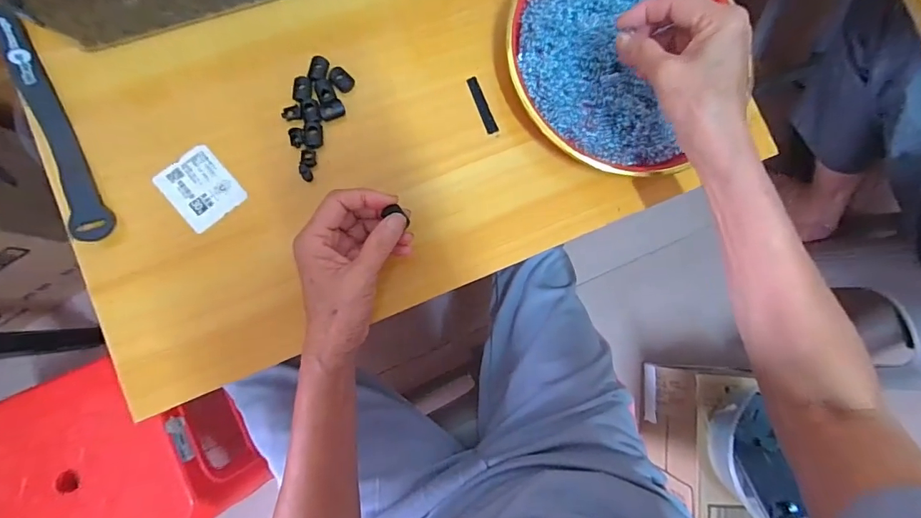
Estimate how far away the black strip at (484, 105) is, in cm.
38.8
